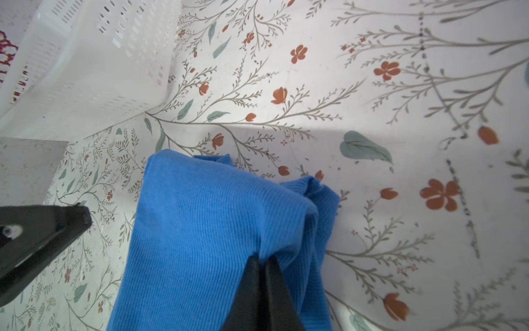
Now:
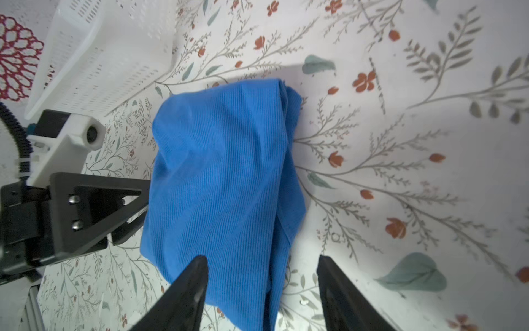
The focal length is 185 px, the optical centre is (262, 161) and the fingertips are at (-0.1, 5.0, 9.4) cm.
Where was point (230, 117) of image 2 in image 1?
[232, 234]
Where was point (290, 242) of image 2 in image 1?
out of view
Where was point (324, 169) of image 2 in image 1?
[376, 315]
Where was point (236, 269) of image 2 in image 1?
out of view
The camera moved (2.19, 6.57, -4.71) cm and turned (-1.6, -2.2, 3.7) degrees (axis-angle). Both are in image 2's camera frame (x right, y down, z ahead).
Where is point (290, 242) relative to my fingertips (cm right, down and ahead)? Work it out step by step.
In image 1: out of view, so can't triangulate
Estimated depth: about 14.0 cm
Right of the camera: about 2.1 cm
Down from the camera: about 5.8 cm
Offset = (right, down, depth) - fingertips = (2.1, 5.8, 14.0) - (-0.1, 5.0, 9.4) = (2.2, 0.8, 4.6) cm
Between the fingers? no
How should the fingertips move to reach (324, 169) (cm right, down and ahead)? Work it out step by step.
In image 1: (376, 315)
Lens distortion: small
Without the rotation = (376, 315) rotated by (1.6, 2.2, -3.7) degrees = (393, 302)
Shift in y = 302 - 169 = 133 px
Pixels from centre = 302 - 161 = 141 px
Depth = (focal length * move down - pixels from centre * move ahead) / shift = (185 * 6.57 - 141 * (-4.71)) / 133 = (1215.45 - (-664.11)) / 133 = 1879.56 / 133 = 14.1 cm
Right of the camera = (x - centre x) * depth / focal length = (324 - 262) * 14.1 / 185 = 4.7 cm
Down from the camera = (y - centre y) * depth / focal length = (169 - 161) * 14.1 / 185 = 0.6 cm
Offset = (right, down, depth) - fingertips = (4.7, 0.6, 14.1) - (-0.1, 5.0, 9.4) = (4.8, -4.4, 4.7) cm
Between the fingers? no
